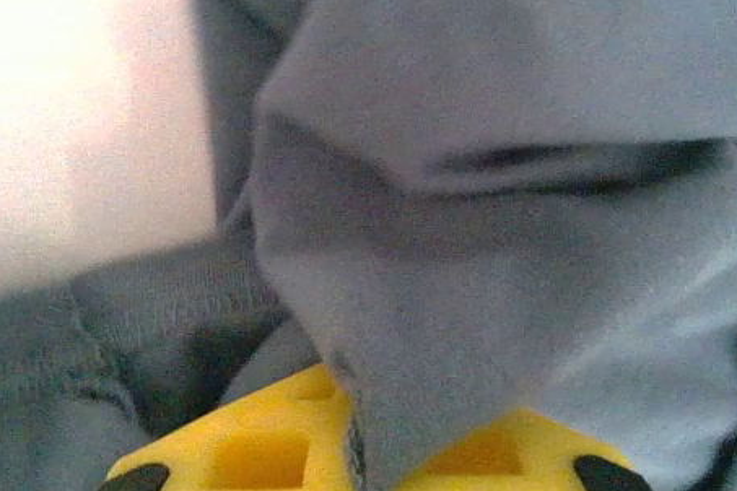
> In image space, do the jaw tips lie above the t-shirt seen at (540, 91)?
No.
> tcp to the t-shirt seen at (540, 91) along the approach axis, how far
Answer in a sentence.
The approach-axis offset between the TCP and the t-shirt seen at (540, 91) is 20 millimetres.
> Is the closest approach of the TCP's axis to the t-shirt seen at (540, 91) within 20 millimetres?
no
